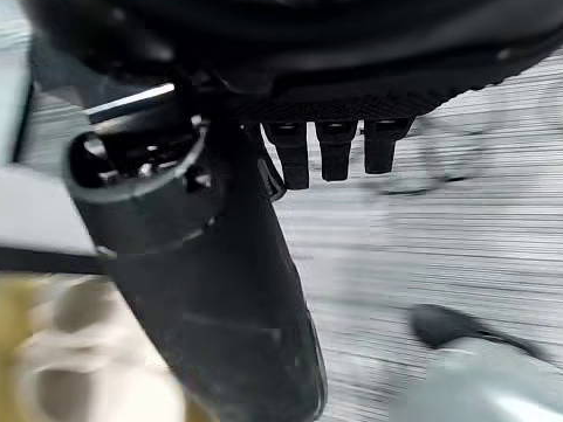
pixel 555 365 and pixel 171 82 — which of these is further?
pixel 555 365

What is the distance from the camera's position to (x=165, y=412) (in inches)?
14.58

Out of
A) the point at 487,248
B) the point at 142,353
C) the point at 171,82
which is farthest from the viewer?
the point at 487,248

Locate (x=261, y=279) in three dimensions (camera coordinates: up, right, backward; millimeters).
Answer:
(-14, -4, -72)

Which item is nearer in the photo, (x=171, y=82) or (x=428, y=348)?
(x=171, y=82)

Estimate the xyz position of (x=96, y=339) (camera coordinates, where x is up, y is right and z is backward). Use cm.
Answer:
(-14.2, -20.4, -40.1)

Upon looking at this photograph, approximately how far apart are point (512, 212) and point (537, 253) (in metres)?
0.069

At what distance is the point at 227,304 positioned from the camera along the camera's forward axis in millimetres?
69

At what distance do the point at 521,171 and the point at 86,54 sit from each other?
63.6 cm

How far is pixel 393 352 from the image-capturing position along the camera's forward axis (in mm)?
576

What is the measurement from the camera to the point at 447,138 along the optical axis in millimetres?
600

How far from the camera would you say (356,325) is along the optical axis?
61.0 cm

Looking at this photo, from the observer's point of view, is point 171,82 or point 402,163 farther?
point 402,163

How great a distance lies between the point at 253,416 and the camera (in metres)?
0.096

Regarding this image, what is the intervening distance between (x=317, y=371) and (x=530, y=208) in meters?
0.574

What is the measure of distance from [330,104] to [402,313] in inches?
22.98

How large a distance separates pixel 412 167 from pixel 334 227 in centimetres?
17.5

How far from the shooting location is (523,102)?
55.9cm

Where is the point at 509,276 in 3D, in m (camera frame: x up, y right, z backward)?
(-0.099, 0.344, -0.527)

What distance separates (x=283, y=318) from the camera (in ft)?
0.255

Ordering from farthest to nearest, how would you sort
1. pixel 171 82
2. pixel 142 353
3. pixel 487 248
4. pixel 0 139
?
pixel 0 139
pixel 487 248
pixel 142 353
pixel 171 82

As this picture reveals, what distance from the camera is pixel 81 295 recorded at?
15.84 inches

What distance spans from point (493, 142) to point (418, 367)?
0.383 meters
